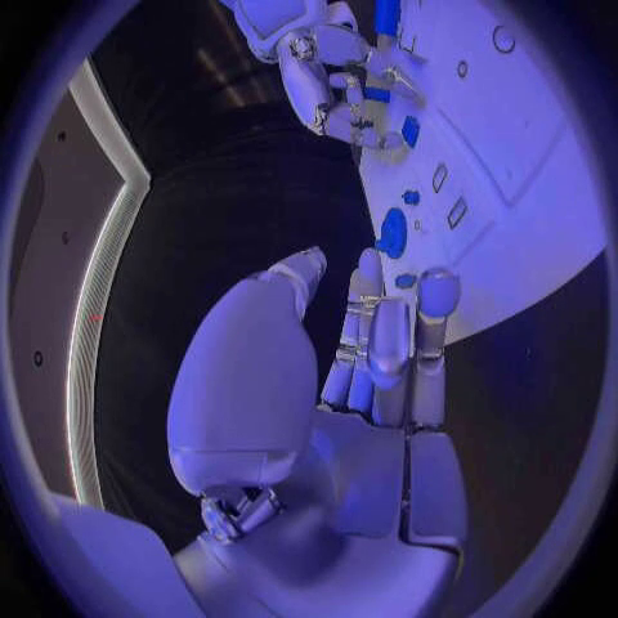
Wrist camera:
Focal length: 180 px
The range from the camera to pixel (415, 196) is 6.5 inches.
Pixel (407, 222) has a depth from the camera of 7.8 inches.
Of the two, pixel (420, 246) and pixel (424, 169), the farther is pixel (420, 246).
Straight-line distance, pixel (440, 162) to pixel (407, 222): 3.4 inches.
